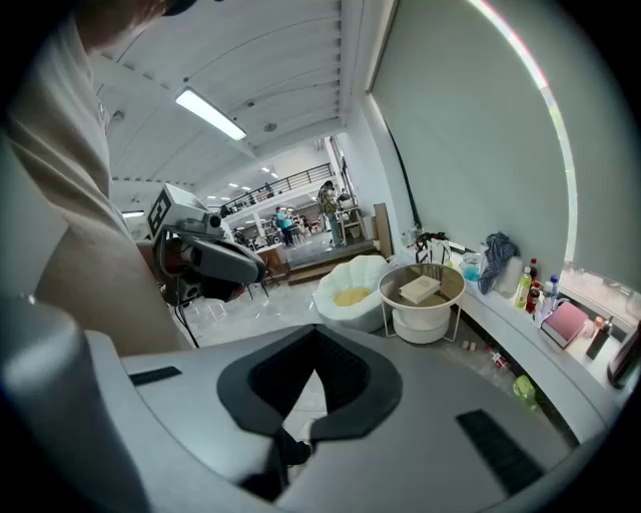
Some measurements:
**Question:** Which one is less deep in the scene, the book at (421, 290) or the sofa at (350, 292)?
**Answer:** the book

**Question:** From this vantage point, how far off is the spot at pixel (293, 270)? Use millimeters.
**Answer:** 3117 mm

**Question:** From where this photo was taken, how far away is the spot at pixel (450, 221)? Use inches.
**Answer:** 47.1 in

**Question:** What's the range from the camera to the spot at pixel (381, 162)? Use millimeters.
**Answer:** 1821 mm

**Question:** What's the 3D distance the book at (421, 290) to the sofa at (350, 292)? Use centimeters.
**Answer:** 85.1 cm

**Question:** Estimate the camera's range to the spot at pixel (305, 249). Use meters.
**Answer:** 4.223 m

